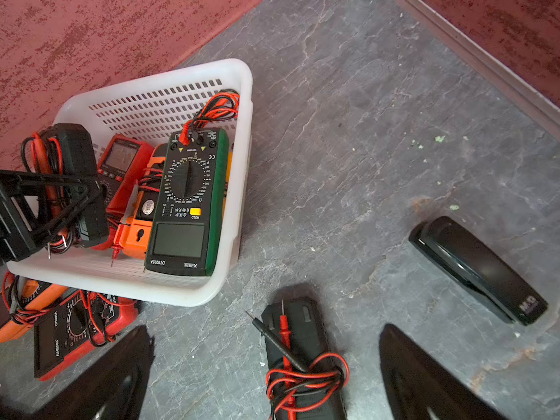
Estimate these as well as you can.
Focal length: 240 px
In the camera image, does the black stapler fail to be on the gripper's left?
yes
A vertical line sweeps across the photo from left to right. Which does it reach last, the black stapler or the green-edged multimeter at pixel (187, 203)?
the black stapler
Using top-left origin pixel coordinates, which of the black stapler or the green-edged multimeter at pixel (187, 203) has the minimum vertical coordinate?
the green-edged multimeter
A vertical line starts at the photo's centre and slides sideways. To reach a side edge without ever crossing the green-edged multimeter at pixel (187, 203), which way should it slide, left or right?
right
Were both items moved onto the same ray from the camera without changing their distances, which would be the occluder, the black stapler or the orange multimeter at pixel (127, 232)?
the black stapler
